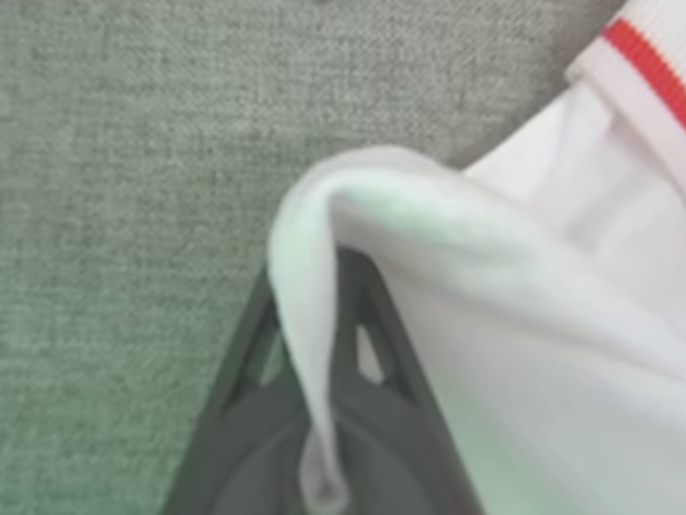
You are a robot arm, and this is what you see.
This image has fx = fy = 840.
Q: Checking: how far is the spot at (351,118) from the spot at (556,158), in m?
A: 0.027 metres
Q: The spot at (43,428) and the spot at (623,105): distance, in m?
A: 0.082 metres
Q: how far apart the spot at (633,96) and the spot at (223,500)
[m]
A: 0.071 metres
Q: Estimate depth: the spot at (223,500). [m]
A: 0.068 metres
